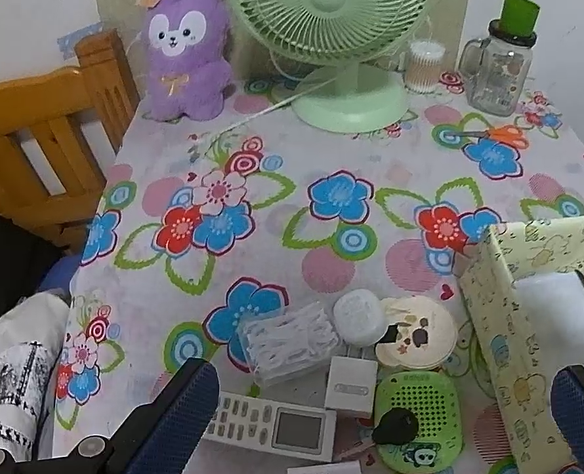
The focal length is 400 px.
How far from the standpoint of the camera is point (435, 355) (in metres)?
0.329

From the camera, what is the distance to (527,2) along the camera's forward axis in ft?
1.355

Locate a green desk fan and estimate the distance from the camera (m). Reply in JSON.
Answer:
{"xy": [332, 5], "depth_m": 0.355}

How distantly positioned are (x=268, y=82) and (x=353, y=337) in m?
0.463

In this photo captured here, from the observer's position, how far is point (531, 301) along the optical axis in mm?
344

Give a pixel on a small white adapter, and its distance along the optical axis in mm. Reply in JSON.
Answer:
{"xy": [351, 382], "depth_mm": 310}

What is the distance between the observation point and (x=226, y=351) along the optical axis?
36.3cm

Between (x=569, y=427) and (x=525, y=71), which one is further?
(x=525, y=71)

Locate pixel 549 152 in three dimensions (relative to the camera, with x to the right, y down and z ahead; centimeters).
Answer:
(36.6, -12.8, 48.7)

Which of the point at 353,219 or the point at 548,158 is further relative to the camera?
the point at 548,158

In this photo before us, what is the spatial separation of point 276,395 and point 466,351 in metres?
0.177

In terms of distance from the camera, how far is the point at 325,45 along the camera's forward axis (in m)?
0.408

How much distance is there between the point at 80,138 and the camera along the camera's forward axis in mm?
690

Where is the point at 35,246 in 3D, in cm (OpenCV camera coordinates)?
(-62.5, 1.7, 82.5)

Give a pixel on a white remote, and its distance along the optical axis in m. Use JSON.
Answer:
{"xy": [273, 424], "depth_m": 0.301}

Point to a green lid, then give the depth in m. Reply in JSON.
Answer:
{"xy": [519, 16], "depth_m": 0.420}

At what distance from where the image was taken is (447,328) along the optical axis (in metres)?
0.342

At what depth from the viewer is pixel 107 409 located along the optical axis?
0.337m

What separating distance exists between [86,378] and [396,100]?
533 millimetres

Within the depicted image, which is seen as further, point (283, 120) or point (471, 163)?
point (283, 120)

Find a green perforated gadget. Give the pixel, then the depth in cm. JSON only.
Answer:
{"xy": [418, 412], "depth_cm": 30.0}

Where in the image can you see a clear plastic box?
(289, 343)

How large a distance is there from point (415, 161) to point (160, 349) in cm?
37.4
